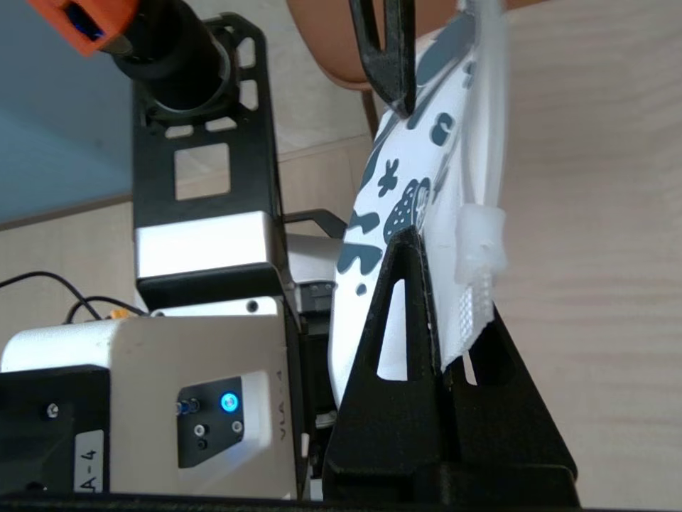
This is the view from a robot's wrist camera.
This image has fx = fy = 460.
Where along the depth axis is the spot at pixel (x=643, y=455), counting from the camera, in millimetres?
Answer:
210 millimetres
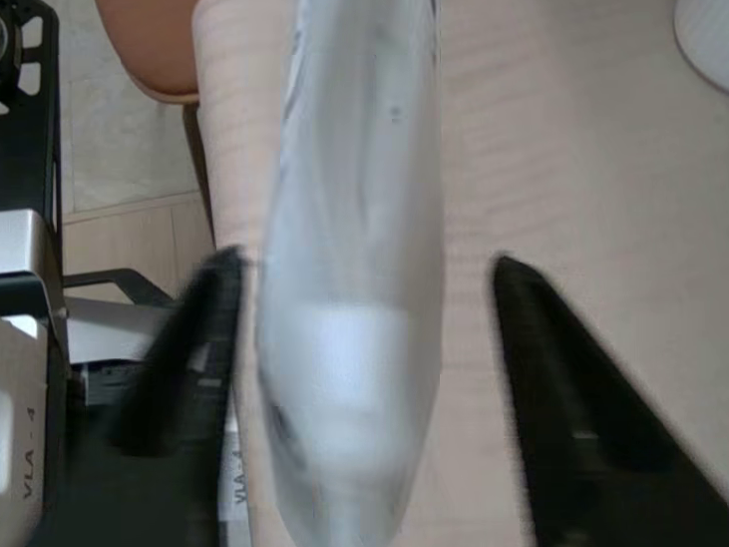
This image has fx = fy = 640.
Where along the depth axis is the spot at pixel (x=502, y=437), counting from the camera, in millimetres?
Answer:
271 millimetres
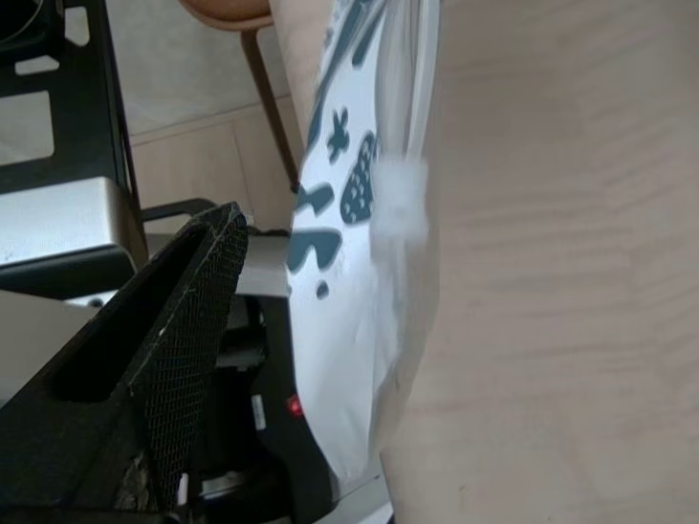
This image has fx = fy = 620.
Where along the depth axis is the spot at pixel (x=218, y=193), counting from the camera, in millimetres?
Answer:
1170 millimetres
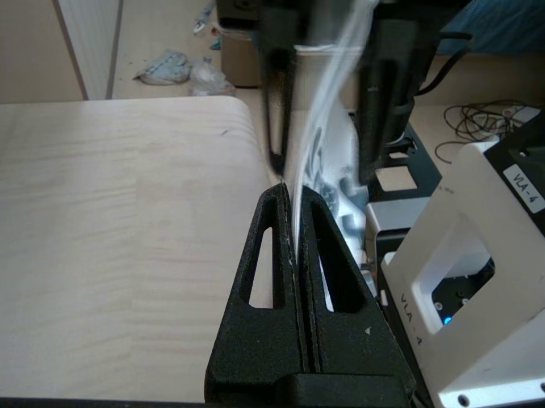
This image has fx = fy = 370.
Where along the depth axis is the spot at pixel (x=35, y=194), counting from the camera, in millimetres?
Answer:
315 millimetres
